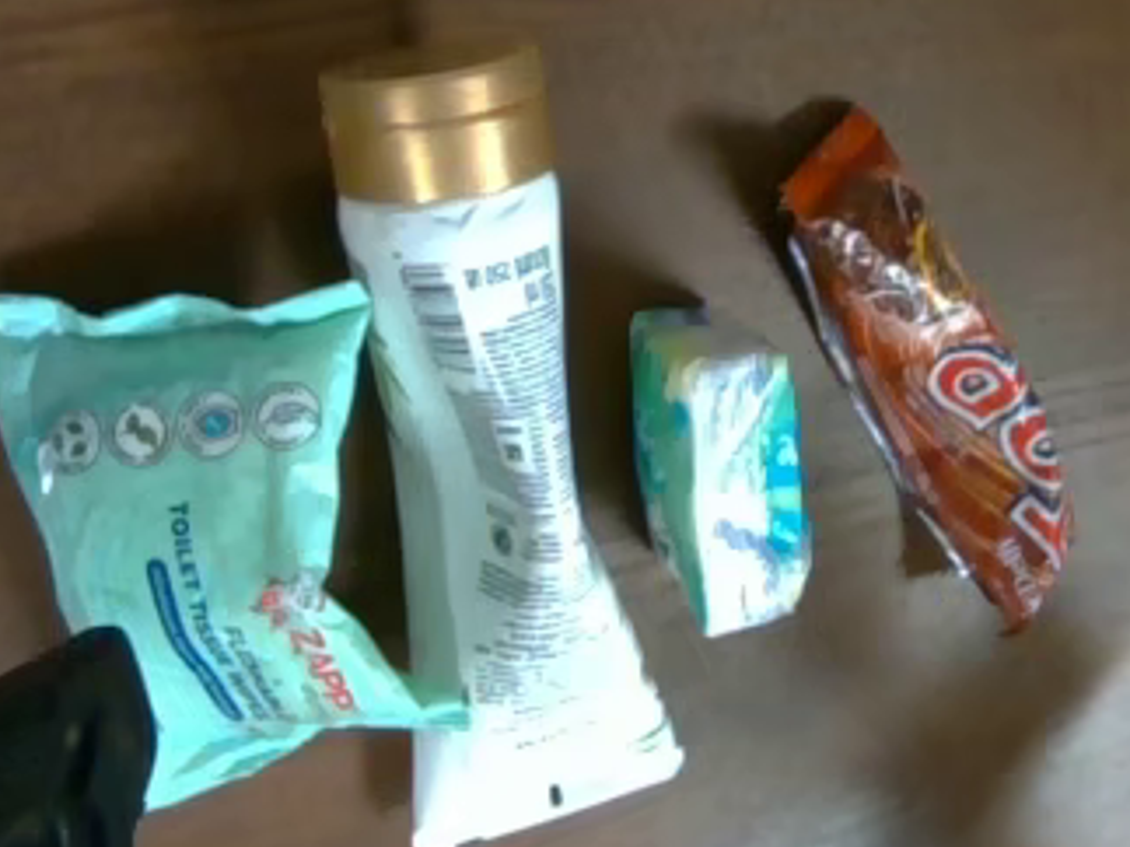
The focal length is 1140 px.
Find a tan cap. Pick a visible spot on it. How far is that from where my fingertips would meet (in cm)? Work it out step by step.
Where the fingertips would meet: at (701, 687), depth ≈ 9.5 cm
Tan cap: at (435, 110), depth ≈ 23.5 cm
Ahead = object depth - fingertip depth = 23.5 - 9.5 = 14.0 cm
Right of the fingertips ≈ -5.6 cm
Down from the fingertips ≈ -7.0 cm
Straight-line distance = √(ahead² + right² + down²) = √(14.0² + (-5.6)² + (-7.0)²) = 16.6 cm
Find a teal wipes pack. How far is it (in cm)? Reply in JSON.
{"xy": [176, 400], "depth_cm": 24.0}
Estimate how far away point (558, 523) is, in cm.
26.0
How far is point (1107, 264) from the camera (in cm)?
38.1
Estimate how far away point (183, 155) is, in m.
0.262
